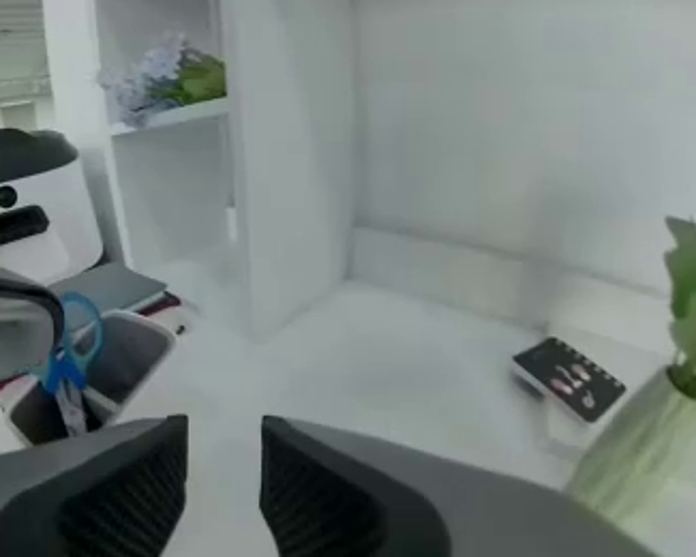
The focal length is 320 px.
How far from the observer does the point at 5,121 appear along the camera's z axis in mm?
2461

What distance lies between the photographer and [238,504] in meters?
0.188

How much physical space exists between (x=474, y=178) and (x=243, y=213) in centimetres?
29.2

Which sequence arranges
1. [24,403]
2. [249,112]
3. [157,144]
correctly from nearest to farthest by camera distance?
[24,403], [249,112], [157,144]

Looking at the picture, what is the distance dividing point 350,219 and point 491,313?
0.227 m

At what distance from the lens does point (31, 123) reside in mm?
2831

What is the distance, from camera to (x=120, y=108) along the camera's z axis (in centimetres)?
26.1

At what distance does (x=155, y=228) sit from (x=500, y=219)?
1.627 ft

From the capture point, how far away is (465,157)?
1.329ft

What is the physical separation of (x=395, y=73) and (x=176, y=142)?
1.136 ft

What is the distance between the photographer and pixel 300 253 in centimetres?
37.5

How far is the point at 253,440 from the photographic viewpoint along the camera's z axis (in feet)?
0.780

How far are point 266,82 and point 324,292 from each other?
0.283m

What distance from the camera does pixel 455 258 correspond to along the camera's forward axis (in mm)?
439

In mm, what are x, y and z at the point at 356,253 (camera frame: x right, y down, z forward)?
(13, -37, 501)

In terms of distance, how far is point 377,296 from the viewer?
1.540 feet

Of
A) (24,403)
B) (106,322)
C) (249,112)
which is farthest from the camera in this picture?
(249,112)

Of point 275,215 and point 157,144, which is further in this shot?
point 157,144

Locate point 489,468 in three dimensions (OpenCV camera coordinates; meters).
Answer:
(0.116, 0.142, 0.242)

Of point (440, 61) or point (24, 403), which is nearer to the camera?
point (24, 403)

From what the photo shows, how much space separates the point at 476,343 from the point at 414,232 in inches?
6.64

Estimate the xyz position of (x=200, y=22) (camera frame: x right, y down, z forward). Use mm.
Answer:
(-215, -439, 416)

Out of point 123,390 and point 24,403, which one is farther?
point 123,390
